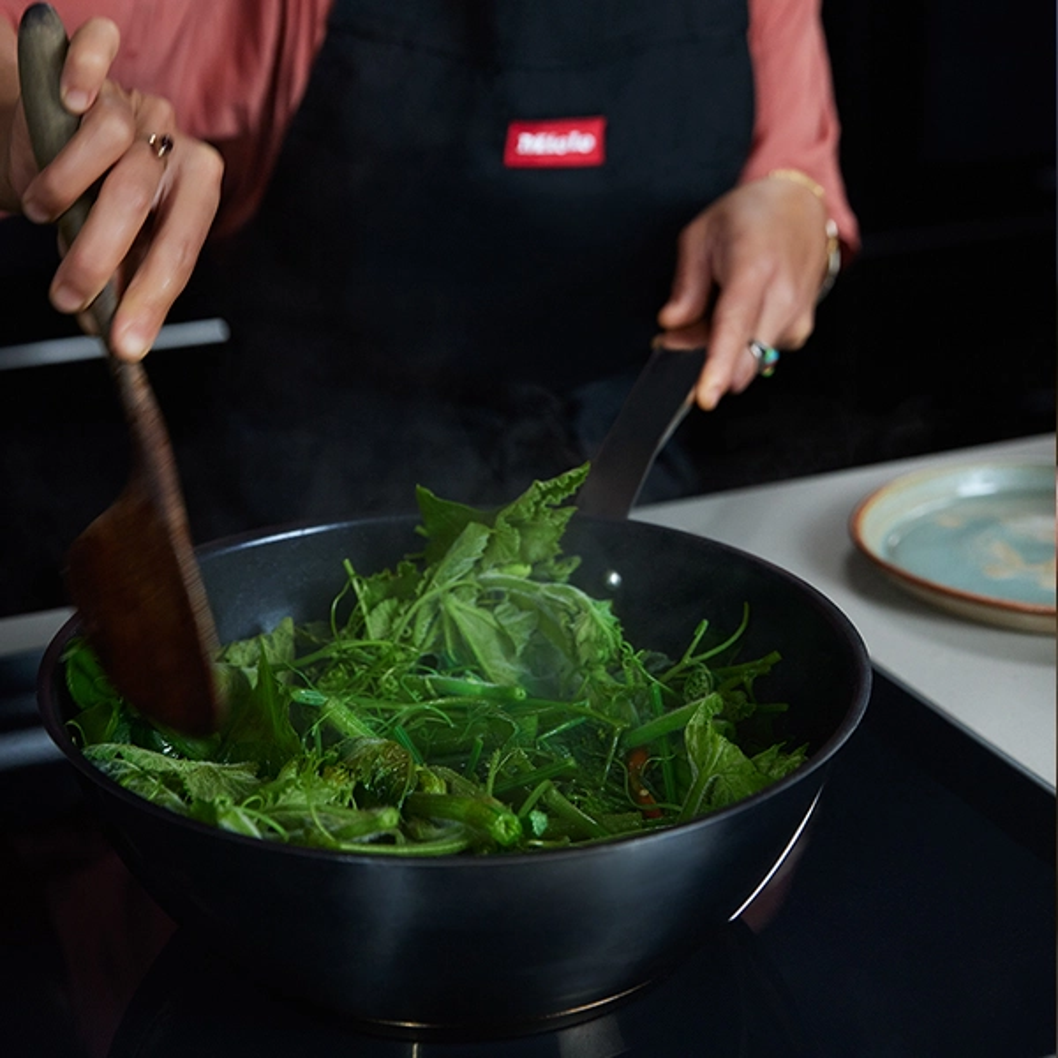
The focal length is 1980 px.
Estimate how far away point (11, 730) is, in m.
0.872
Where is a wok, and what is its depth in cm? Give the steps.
Pixel: (526, 896)
Edges: (152, 889), (864, 706)
Apparent size = √((864 - 152)² + (889 - 706)²) = 735 px
Physical size ≈ 23.9 cm
Depth = focal length × physical size / apparent size = 1980 × 23.9 / 735 = 64.4 cm
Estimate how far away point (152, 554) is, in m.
0.719
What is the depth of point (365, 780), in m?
0.695
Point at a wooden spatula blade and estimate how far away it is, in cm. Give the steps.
Pixel: (147, 614)
Edges: (106, 510), (194, 734)
Apparent size = √((194 - 106)² + (734 - 510)²) = 241 px
Physical size ≈ 8.8 cm
Depth = focal length × physical size / apparent size = 1980 × 8.8 / 241 = 72.3 cm
